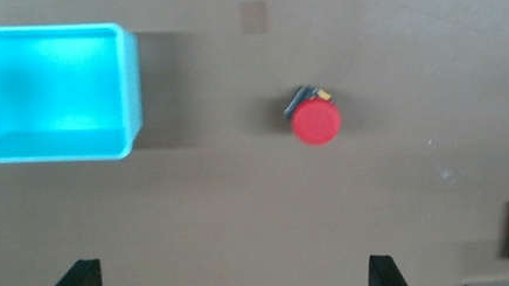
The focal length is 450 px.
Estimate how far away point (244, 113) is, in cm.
43.7
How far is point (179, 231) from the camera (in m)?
0.452
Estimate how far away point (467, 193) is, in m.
0.456
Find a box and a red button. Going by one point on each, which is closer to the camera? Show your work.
Box: at (30, 92), depth ~ 42.7 cm
Red button: at (315, 118), depth ~ 36.2 cm
Compare the depths: 36.2 < 42.7
Answer: red button
